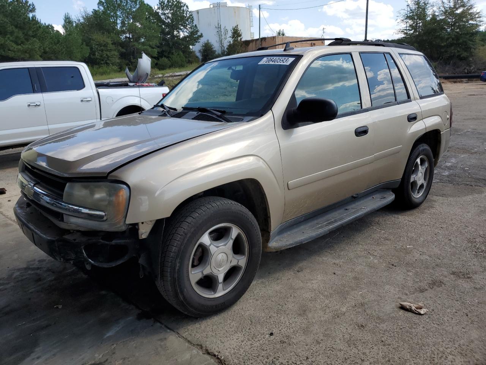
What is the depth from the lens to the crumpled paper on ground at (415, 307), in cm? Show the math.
Edges: (400, 307), (427, 309)
True span across the view ≈ 18.0 cm
Span in pixels = √((427 − 400)² + (309 − 307)²) = 27 px
Focal length ≈ 400 px
Depth = focal length × true span / span in pixels = 400 × 18.0 / 27 = 266.7 cm
